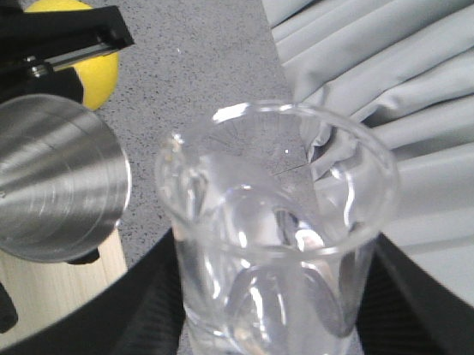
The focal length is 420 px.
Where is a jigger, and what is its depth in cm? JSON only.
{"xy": [65, 177], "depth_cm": 13.3}
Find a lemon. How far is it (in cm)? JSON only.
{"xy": [98, 72], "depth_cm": 25.2}
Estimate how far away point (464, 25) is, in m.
0.445
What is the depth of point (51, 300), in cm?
25.8
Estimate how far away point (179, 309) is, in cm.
9.7
